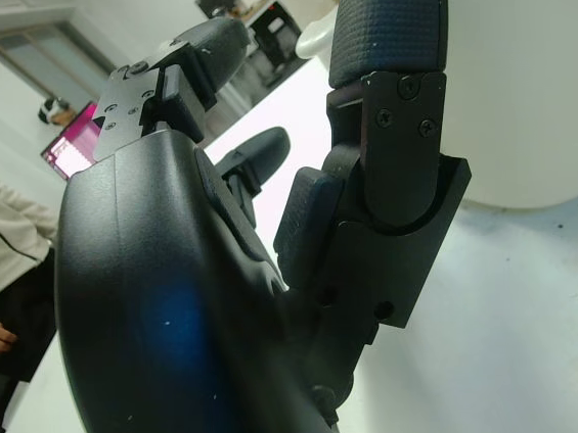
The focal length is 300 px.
distance from camera to the point at column 553, row 286? Tell me briefly.

Estimated at 12.9 cm.

Ranking the point at column 435, row 147 and the point at column 538, row 421 by distance from the camera, which comes out farther? Answer in a sentence.

The point at column 538, row 421 is deeper.

what depth is the point at column 515, row 284 at
Tell me briefly.

Estimated at 13.9 cm.

Report the depth value at the point at column 499, row 304. Tell me briefly.

Depth: 13.8 cm.

